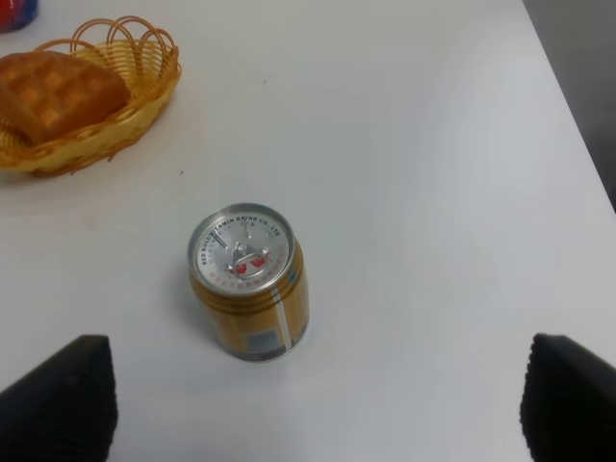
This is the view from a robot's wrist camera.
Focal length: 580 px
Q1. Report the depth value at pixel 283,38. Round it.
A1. Seen from the camera, pixel 283,38 lies at a depth of 56 centimeters.

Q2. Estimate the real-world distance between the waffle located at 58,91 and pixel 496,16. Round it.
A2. The distance separating the waffle located at 58,91 and pixel 496,16 is roughly 40 centimeters.

